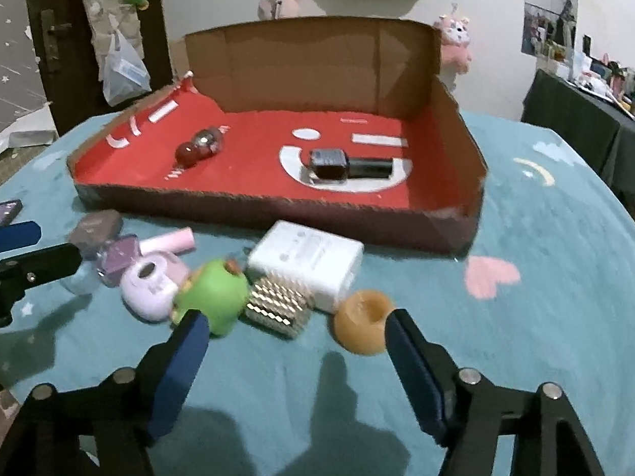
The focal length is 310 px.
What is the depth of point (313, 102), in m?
0.407
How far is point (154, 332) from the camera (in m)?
0.170
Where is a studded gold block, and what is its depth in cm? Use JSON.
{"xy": [279, 303], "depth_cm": 15.9}
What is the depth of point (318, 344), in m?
0.161
